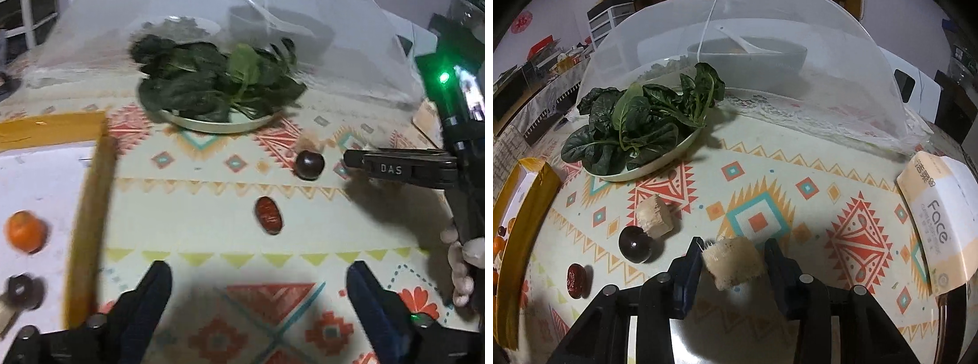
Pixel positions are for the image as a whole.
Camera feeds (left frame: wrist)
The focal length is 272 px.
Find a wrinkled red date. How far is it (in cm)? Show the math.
Position in the image: (269, 215)
Edges: (259, 197), (277, 233)
Span in pixels = sqrt((277 - 259)**2 + (233 - 197)**2) = 40 px
Real span ~ 3.2 cm
Depth = focal length * real span / span in pixels = 272 * 3.2 / 40 = 21.8 cm
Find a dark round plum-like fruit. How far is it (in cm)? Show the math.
Position in the image: (309, 164)
Edges: (293, 160), (323, 169)
Span in pixels = sqrt((323 - 293)**2 + (169 - 160)**2) = 31 px
Real span ~ 3.0 cm
Depth = focal length * real span / span in pixels = 272 * 3.0 / 31 = 26.3 cm
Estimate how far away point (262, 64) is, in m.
0.275
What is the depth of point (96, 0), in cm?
30.4
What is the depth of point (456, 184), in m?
0.149
